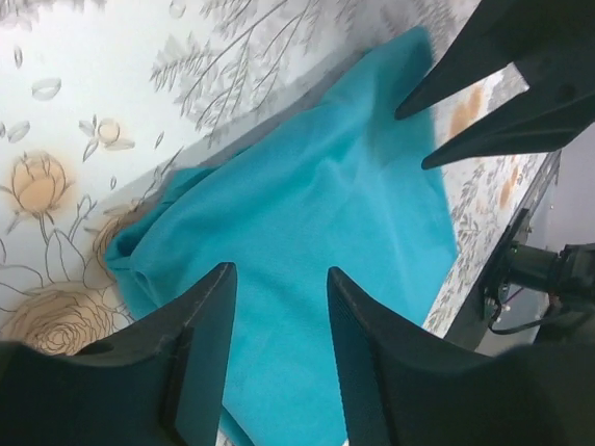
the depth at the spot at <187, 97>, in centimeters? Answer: Roughly 16cm.
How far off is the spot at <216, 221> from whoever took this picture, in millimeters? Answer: 163mm, roughly.
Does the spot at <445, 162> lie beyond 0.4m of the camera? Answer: No.
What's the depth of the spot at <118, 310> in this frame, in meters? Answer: The spot at <118, 310> sits about 0.16m away.
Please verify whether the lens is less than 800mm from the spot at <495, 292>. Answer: Yes.
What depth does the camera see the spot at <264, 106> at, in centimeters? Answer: Roughly 19cm.
